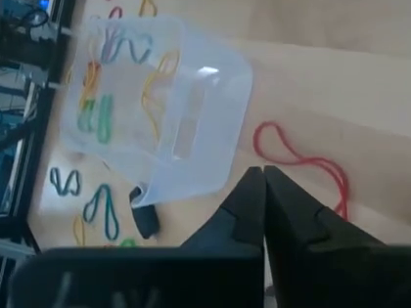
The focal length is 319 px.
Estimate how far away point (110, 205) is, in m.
0.42
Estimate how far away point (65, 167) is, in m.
0.55
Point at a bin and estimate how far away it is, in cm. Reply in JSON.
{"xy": [186, 132], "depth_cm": 32.1}
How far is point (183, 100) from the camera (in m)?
0.33
